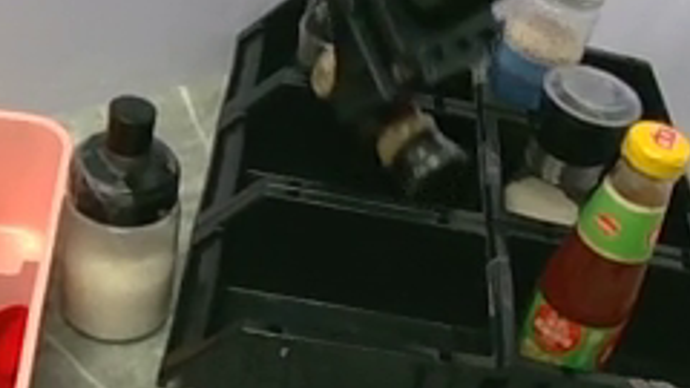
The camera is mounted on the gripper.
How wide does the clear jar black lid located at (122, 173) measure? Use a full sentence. The width of the clear jar black lid located at (122, 173) is 54 mm.
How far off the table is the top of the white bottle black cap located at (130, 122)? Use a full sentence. The top of the white bottle black cap located at (130, 122) is 141 mm above the table.
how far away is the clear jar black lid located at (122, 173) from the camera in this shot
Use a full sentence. Measured from the camera, the clear jar black lid located at (122, 173) is 585 mm away.
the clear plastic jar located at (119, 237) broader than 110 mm no
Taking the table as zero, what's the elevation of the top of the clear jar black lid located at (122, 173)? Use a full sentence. Measured up from the table, the highest point of the clear jar black lid located at (122, 173) is at 141 mm.
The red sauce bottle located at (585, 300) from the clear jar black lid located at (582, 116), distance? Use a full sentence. The clear jar black lid located at (582, 116) lies at a distance from the red sauce bottle located at (585, 300) of about 133 mm.
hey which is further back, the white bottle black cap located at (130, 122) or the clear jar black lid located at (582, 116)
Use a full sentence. Of the white bottle black cap located at (130, 122) and the clear jar black lid located at (582, 116), the more remote from the camera is the clear jar black lid.
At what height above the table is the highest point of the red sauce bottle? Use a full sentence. The top of the red sauce bottle is 196 mm above the table.
